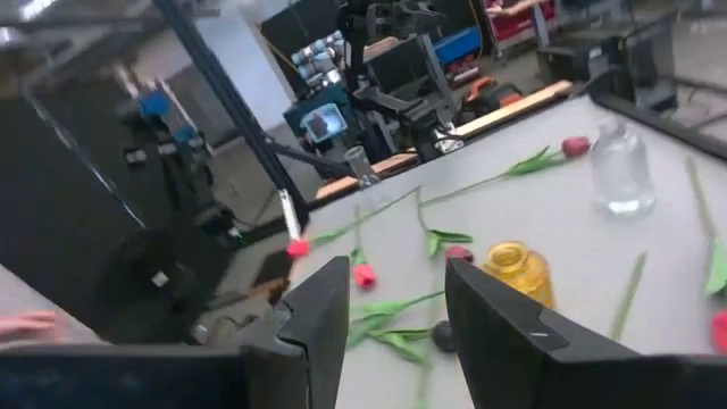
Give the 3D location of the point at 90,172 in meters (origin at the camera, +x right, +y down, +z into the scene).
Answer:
(-1.750, -0.223, 2.314)

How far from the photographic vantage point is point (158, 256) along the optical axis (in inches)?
62.59

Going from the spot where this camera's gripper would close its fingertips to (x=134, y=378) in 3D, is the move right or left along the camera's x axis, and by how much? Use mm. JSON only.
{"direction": "left", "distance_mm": 33}

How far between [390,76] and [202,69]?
121.28 inches

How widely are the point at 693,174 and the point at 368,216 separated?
554mm

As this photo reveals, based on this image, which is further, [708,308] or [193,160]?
[193,160]

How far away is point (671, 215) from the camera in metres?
0.454

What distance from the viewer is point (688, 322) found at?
344 mm

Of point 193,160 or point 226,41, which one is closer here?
point 193,160

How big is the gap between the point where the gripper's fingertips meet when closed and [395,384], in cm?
38.3

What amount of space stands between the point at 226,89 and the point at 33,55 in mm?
3398

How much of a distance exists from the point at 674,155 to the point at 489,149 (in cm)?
33.0

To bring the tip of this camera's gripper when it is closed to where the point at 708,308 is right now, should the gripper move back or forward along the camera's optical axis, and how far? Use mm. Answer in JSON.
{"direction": "forward", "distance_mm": 237}

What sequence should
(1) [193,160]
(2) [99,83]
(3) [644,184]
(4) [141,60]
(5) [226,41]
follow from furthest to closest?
(5) [226,41]
(4) [141,60]
(2) [99,83]
(1) [193,160]
(3) [644,184]

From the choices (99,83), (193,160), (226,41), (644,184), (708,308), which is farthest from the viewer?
(226,41)

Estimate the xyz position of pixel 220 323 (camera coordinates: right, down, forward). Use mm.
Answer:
(-859, 693, 2179)

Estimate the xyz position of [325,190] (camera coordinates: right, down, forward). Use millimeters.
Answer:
(-113, -48, 1055)

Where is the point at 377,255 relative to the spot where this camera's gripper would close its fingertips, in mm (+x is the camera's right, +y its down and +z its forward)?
(13, 71, 576)

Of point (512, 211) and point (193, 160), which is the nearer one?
point (512, 211)

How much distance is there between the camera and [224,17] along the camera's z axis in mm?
4967

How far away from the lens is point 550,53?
2289 mm

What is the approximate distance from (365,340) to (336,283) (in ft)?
1.537

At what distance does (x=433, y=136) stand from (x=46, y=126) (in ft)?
8.029

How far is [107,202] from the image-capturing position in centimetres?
233.9

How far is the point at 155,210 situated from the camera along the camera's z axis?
267.6 centimetres

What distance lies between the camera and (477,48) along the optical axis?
4295 mm

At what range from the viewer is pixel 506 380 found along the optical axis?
7.0 centimetres
